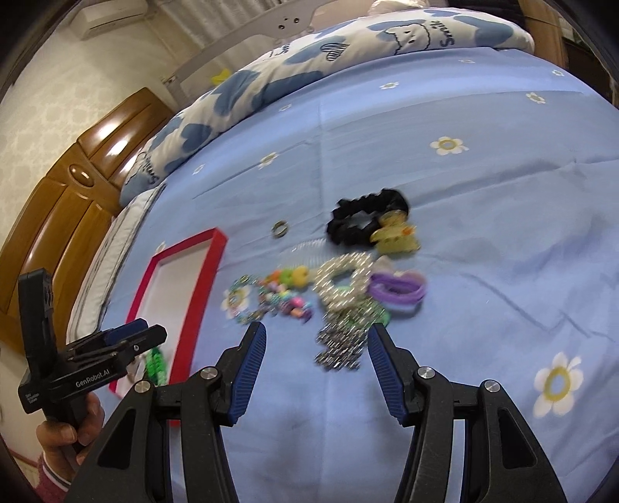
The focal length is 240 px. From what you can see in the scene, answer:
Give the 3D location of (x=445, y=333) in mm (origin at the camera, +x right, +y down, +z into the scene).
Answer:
(99, 51, 154)

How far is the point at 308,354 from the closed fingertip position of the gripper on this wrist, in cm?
7.9

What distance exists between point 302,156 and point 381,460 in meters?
0.429

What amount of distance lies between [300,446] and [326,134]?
45.9cm

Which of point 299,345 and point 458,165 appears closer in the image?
point 299,345

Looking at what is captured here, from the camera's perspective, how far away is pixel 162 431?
0.174ft

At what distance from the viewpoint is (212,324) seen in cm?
26.9

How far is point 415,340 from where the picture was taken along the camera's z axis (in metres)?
0.164

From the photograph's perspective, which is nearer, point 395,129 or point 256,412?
point 256,412

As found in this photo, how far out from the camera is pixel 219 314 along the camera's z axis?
27.3 centimetres

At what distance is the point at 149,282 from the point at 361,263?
0.431 metres

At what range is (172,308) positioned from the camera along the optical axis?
1.078 feet

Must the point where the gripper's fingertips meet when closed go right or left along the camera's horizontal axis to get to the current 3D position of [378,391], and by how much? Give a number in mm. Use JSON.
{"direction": "right", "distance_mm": 46}

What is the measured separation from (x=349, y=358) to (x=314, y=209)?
19.1 cm

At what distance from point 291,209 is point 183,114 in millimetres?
974

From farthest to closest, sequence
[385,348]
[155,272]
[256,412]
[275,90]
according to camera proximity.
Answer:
[275,90], [155,272], [256,412], [385,348]

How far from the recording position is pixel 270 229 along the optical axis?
1.042ft

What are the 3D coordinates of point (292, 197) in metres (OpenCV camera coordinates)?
(-0.031, -0.097, 0.332)

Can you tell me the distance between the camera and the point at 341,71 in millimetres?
576

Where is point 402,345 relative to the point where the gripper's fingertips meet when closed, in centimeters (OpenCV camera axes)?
(6.6, 2.4, 3.7)

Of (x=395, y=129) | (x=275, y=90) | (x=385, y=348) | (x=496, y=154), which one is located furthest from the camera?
(x=275, y=90)

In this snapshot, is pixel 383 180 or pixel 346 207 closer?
pixel 346 207

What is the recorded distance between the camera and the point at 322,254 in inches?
9.99

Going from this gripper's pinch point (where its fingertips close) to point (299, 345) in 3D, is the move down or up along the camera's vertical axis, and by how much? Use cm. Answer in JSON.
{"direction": "down", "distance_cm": 3.5}

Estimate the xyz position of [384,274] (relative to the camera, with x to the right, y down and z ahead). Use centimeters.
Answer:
(5.6, 0.7, 18.6)

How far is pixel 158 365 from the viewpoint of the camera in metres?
0.255

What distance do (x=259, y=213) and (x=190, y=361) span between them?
0.766ft
